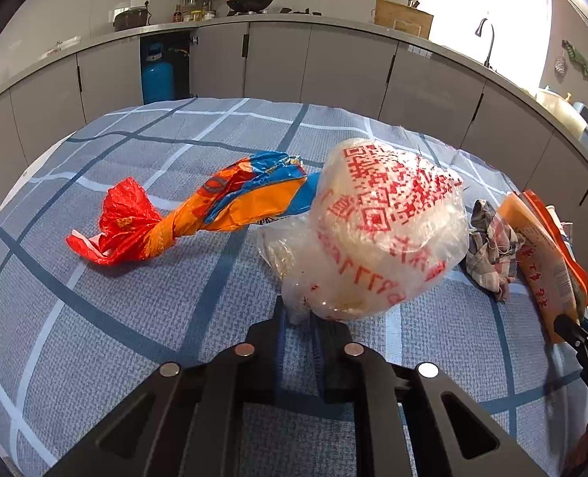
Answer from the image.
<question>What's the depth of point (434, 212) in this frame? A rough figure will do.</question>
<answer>7 centimeters</answer>
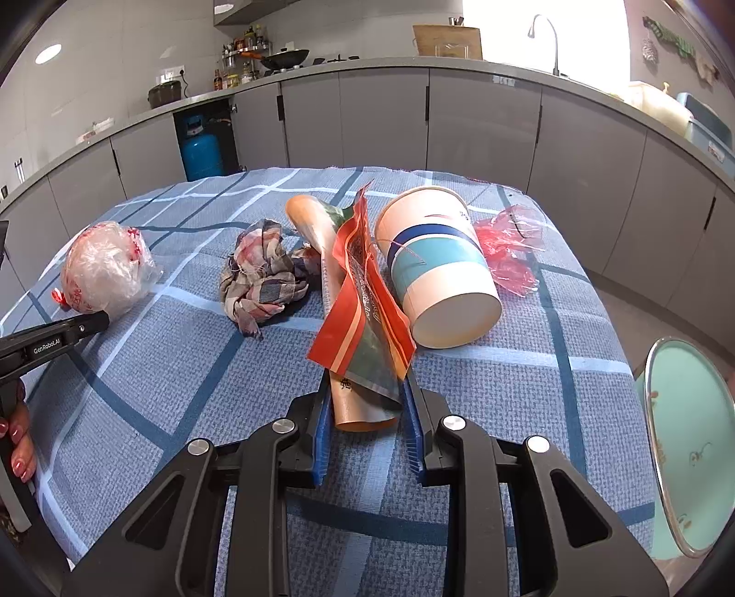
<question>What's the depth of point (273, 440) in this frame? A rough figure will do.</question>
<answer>7 centimeters</answer>
